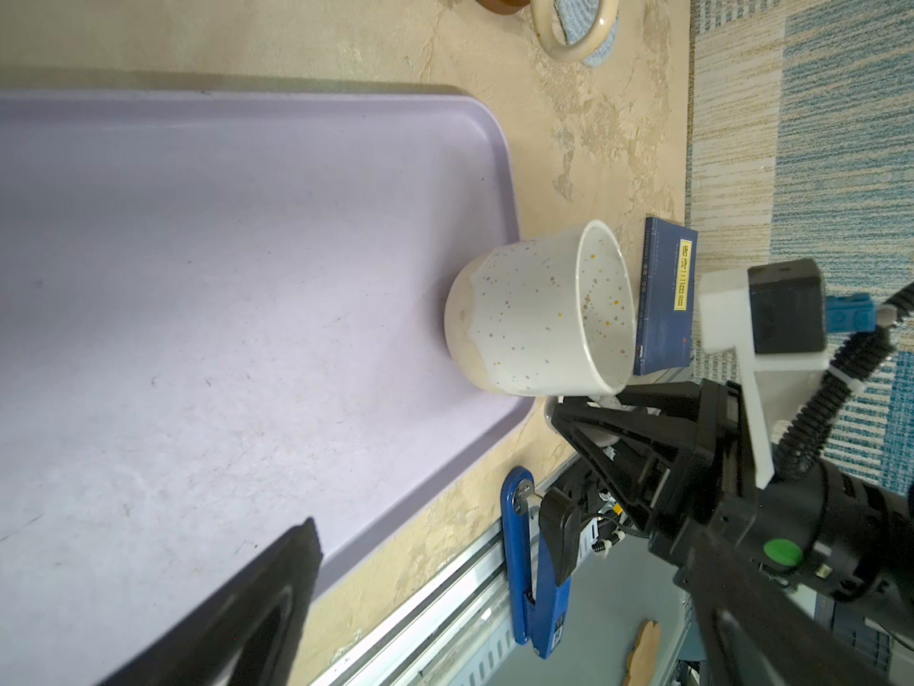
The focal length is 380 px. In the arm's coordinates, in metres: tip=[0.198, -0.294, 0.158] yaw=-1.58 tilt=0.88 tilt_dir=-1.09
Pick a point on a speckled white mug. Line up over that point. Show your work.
Speckled white mug: at (541, 320)
Spot straight below the gripper: (286, 423)
Gap right in the picture ≈ 0.088 m
Gap up in the picture ≈ 0.047 m
Picture right, in the arm's axes = (cos(yaw), sin(yaw)) = (cos(-1.58), sin(-1.58)) = (-0.009, -1.000)
Picture up, in the arm's axes = (-sin(yaw), cos(yaw)) = (1.000, -0.009)
Move = gap right * picture right + gap up * picture up = 0.088 * (-0.009, -1.000) + 0.047 * (1.000, -0.009) = (0.046, -0.088) m
Target = tip + move = (0.198, -0.294) + (0.046, -0.088) = (0.244, -0.382) m
Length of the move = sqrt(0.046^2 + (-0.088)^2) = 0.099 m
Already lined up (within 0.02 m)? 0.099 >= 0.02, so no
